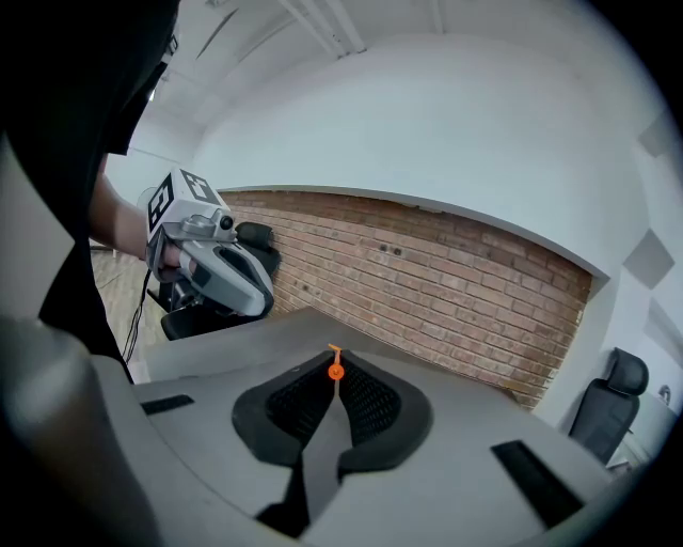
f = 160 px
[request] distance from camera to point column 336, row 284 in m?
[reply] 0.886m
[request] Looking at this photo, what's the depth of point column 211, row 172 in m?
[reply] 1.545m
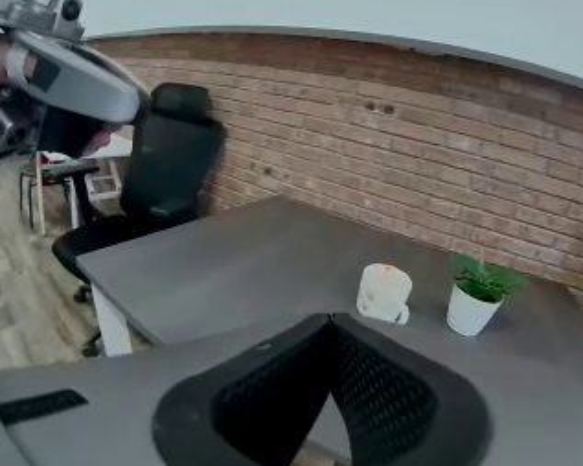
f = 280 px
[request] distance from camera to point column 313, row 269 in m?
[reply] 0.697m
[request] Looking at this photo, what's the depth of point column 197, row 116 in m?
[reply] 1.232m
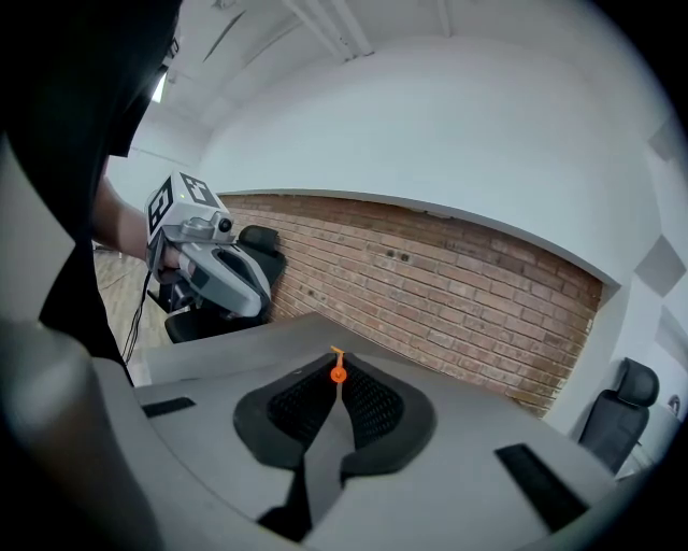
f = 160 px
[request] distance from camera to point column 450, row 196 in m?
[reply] 0.518m
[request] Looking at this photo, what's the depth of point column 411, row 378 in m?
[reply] 0.549m
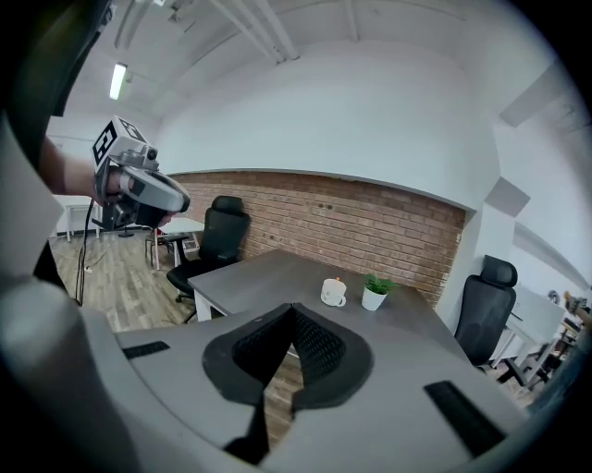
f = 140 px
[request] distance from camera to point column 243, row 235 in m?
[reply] 1.312m
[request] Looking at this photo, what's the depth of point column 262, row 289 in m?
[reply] 0.595m
